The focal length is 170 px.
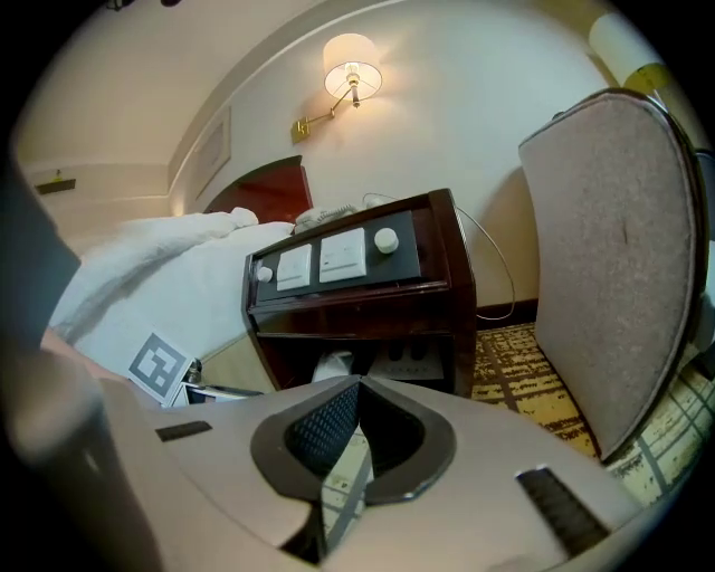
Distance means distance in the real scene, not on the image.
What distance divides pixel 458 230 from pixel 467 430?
23.2 cm

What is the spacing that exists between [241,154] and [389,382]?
1543 millimetres

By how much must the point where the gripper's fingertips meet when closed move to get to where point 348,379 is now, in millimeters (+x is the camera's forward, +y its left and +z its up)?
(-9, -1, -2)

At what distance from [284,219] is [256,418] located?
38.96 inches

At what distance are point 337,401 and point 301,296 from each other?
0.268 meters

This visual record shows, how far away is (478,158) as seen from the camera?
484 millimetres

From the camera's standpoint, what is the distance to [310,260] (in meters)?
0.322

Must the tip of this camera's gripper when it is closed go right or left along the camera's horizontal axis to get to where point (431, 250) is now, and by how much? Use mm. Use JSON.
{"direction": "right", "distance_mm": 114}

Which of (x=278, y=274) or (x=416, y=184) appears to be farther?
(x=416, y=184)

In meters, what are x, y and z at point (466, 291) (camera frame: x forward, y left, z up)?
(0.194, -0.140, 0.000)

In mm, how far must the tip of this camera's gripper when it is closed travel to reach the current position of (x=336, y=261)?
202

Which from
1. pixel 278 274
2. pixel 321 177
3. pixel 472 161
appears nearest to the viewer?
pixel 278 274

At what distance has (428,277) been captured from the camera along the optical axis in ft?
0.735

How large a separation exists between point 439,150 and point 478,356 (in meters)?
0.822

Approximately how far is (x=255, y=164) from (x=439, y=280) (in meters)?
1.293

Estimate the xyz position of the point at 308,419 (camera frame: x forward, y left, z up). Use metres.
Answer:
(0.061, 0.021, -0.055)

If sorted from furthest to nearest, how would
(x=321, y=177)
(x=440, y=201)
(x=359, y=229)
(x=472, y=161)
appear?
1. (x=321, y=177)
2. (x=472, y=161)
3. (x=359, y=229)
4. (x=440, y=201)

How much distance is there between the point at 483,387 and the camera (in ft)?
1.280

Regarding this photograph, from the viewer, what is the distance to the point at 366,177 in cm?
66.7

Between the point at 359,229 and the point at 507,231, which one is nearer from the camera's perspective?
the point at 359,229

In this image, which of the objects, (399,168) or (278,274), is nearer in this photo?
(278,274)

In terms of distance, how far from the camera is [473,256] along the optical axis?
2.007 feet

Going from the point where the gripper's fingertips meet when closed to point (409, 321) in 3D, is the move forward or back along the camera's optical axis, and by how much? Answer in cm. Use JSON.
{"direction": "forward", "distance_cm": 13.5}

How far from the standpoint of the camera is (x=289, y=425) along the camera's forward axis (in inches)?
2.08

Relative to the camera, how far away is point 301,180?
76.4 centimetres

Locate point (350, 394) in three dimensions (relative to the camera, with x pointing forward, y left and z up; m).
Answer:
(0.088, 0.004, -0.059)

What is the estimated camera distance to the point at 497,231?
545 mm
